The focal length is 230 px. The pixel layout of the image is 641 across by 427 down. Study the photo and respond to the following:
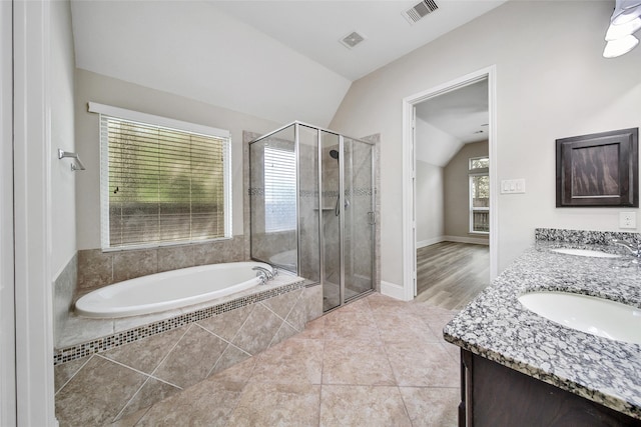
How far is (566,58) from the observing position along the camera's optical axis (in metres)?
1.63

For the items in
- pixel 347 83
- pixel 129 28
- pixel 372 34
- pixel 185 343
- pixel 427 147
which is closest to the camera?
pixel 185 343

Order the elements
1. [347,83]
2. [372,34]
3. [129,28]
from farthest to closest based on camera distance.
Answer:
[347,83]
[372,34]
[129,28]

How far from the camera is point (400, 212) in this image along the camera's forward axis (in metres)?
2.63

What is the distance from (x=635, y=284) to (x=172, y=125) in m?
3.11

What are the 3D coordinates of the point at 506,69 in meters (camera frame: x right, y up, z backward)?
(1.52, 1.18, -1.89)

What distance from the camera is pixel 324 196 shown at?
8.32 ft

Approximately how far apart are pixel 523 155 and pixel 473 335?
1.93 m

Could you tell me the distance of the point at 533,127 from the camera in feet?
5.80

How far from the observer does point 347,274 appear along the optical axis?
2715 millimetres

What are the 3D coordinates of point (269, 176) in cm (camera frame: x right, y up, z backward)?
(-57, 41, -260)

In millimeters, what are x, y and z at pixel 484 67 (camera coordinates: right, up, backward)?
(1424, 1272, -2020)

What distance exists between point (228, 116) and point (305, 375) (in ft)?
8.50

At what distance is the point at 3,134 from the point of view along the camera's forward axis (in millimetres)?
670

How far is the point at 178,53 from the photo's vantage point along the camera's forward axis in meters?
2.02

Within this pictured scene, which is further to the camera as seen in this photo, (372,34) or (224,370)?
(372,34)

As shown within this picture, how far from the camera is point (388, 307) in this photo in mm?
2455

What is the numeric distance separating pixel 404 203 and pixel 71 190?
2.86 m

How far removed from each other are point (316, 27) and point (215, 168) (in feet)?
5.60

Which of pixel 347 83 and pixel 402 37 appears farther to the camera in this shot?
pixel 347 83

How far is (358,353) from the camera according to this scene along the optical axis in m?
1.72

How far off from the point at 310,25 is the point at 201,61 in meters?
1.06

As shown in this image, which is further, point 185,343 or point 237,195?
point 237,195
